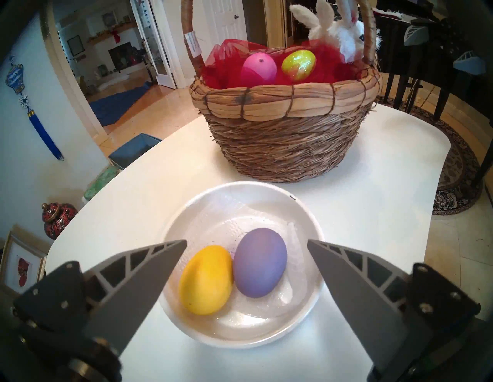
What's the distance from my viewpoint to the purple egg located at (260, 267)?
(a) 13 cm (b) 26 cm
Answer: (a) 13 cm
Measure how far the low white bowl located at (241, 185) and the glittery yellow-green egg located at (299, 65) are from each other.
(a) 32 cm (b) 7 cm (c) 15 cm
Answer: (c) 15 cm
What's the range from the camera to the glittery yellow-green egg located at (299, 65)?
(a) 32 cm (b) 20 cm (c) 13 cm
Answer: (b) 20 cm
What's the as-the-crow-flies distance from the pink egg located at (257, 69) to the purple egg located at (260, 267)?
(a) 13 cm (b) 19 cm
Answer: (b) 19 cm
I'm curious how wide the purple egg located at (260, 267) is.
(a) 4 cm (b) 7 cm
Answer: (a) 4 cm
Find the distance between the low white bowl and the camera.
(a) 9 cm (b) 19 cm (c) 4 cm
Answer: (b) 19 cm
